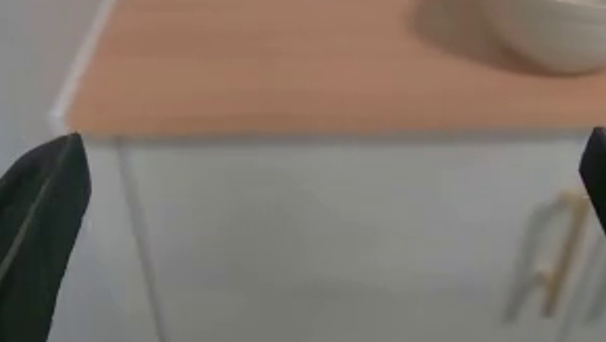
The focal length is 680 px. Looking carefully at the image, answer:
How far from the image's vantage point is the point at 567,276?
0.526 meters

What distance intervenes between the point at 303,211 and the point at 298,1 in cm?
19.5

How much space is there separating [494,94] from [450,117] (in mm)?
46

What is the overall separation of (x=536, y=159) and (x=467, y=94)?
6.2 cm

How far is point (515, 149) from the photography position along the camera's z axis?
1.454 feet

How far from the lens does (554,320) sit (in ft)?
1.836

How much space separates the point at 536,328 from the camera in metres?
0.567

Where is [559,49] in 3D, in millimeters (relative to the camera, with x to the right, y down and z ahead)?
(174, -83, 462)

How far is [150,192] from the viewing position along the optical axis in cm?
45.7

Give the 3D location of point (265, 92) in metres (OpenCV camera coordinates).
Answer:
(-0.024, -0.051, 0.446)

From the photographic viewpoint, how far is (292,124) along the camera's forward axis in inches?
16.52

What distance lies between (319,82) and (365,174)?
0.226ft

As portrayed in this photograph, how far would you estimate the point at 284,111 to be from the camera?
16.80 inches

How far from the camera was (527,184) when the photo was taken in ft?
1.520

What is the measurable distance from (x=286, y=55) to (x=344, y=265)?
162 mm

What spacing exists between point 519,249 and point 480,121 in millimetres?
129

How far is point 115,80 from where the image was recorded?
45.6cm

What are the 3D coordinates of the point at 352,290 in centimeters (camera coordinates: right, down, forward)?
(3.9, 9.4, 52.7)
